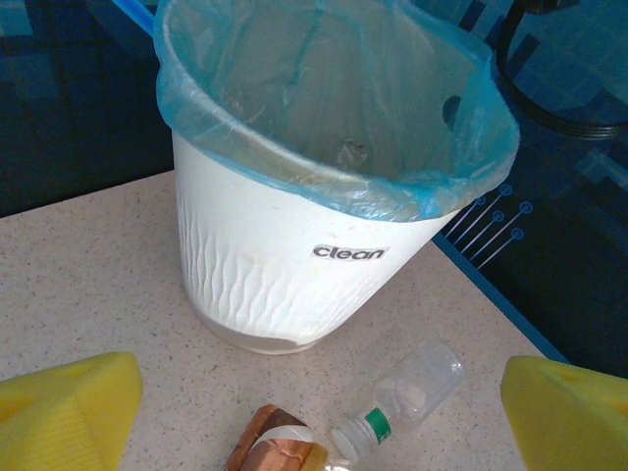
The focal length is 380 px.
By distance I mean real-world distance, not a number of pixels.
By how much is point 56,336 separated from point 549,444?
0.437m

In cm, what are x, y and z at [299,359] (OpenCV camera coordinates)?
(-1.6, 14.4, 44.1)

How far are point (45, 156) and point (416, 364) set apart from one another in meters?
0.470

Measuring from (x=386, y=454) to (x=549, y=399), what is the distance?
15.22 inches

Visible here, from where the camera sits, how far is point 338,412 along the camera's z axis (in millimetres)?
416

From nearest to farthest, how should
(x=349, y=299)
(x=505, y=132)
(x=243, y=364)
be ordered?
(x=505, y=132) < (x=349, y=299) < (x=243, y=364)

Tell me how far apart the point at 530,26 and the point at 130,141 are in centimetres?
51.0

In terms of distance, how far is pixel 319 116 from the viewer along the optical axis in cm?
43.5

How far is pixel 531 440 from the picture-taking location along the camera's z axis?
0.266 feet

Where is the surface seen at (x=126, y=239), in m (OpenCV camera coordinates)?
(-0.232, 0.006, 0.469)

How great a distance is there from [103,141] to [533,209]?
1.867ft

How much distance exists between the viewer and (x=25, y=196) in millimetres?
441

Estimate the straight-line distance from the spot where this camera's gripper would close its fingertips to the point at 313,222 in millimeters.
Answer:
134

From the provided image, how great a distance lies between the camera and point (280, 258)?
0.263 m

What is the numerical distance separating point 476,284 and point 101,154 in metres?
0.567

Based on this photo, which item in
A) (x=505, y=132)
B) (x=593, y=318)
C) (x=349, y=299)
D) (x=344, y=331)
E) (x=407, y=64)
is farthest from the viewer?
(x=593, y=318)

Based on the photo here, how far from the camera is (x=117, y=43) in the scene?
1.268 feet

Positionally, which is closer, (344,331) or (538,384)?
(538,384)

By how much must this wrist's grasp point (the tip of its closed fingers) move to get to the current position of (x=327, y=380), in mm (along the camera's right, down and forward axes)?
(14, 131, 342)

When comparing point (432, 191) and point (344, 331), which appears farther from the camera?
point (344, 331)

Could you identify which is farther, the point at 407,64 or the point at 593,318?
the point at 593,318

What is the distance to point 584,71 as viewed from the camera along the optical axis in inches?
16.94

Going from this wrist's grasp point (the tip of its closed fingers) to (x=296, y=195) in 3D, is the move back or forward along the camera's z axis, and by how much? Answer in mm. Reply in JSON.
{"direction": "forward", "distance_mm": 110}

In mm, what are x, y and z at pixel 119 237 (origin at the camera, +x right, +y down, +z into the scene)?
(-240, 4, 468)

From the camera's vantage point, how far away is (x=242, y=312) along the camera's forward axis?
351 millimetres

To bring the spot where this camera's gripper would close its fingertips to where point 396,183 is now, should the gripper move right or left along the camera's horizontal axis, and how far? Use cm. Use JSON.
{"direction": "right", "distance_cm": 4.2}

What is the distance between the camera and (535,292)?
0.571 metres
